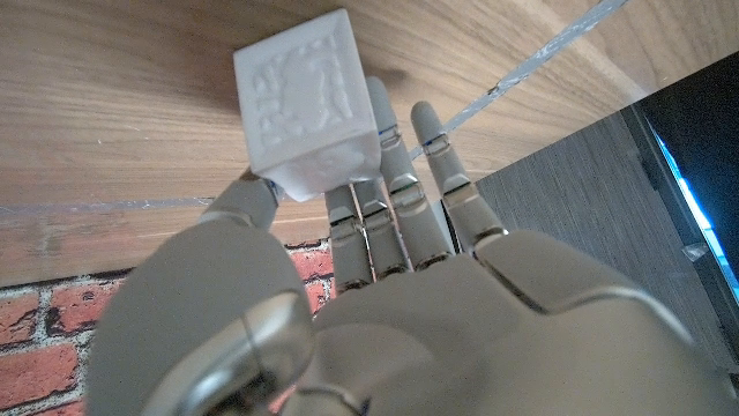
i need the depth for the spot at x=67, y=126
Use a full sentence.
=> From where the picture was taken, the spot at x=67, y=126 is about 13.0 cm away.
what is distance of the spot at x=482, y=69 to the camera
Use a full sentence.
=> Seen from the camera, the spot at x=482, y=69 lies at a depth of 16.8 cm.
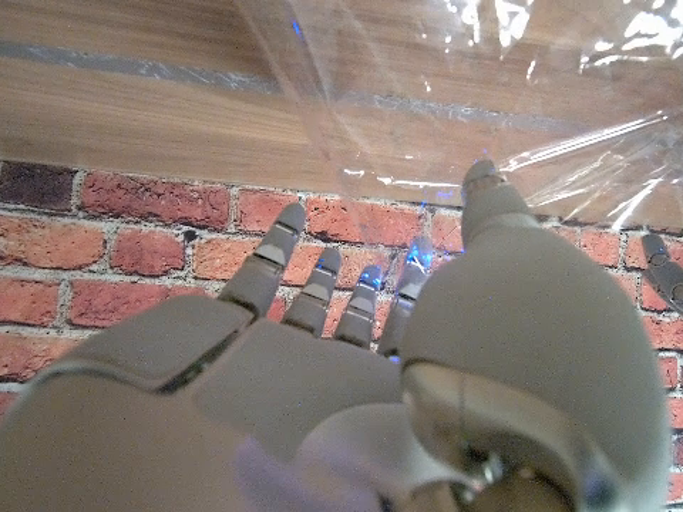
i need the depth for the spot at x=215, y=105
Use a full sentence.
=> From where the picture was taken, the spot at x=215, y=105 is about 26.5 cm away.
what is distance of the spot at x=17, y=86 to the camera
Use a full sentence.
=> Seen from the camera, the spot at x=17, y=86 lies at a depth of 26.8 cm.
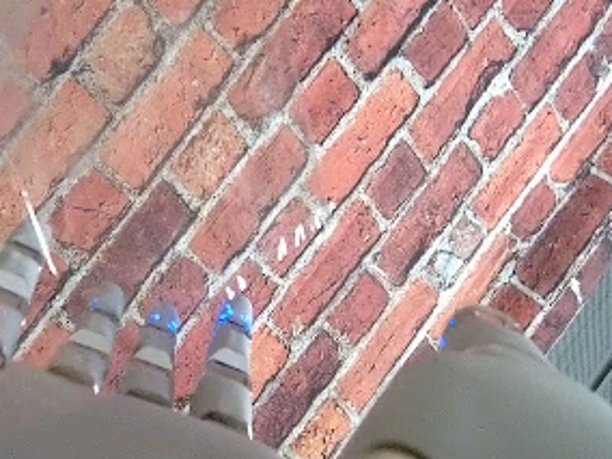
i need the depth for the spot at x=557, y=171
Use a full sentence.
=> From where the picture was taken, the spot at x=557, y=171 is about 81.2 cm away.
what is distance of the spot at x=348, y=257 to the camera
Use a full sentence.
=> Seen from the camera, the spot at x=348, y=257 lies at a depth of 65.2 cm.
